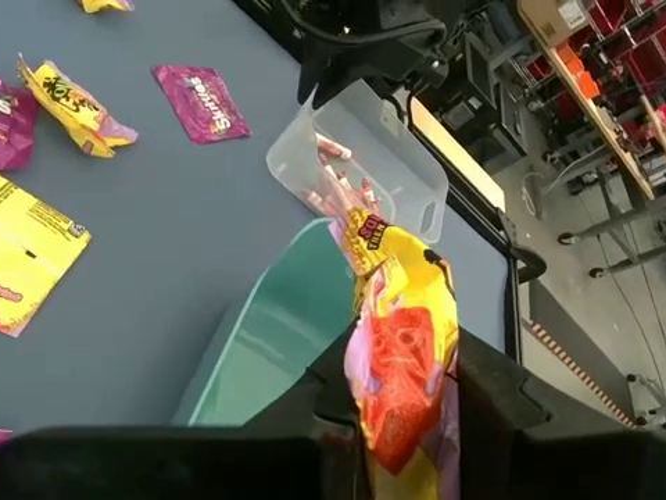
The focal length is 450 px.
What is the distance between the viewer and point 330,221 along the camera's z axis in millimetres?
308

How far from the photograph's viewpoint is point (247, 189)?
17.20 inches

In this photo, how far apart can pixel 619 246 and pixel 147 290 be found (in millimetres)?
4313

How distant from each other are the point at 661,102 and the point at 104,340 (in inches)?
177.95

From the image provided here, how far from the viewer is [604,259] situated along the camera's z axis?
12.677 ft

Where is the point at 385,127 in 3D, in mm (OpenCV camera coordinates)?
(71, -165, 601)

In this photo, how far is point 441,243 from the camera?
2.077 feet

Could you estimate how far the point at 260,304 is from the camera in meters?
0.383

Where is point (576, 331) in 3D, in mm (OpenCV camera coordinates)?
(1679, 559, 2989)

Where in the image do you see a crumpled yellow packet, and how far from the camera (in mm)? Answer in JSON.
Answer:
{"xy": [393, 346], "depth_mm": 81}

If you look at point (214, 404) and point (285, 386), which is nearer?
point (214, 404)

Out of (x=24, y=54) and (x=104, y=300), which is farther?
(x=24, y=54)

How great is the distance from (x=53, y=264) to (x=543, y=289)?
3050mm

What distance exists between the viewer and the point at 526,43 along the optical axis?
2.818 m

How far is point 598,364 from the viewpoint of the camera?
3.014 metres

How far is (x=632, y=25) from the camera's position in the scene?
3.471m

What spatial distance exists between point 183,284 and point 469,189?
1.723ft

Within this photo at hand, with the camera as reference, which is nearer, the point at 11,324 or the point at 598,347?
the point at 11,324
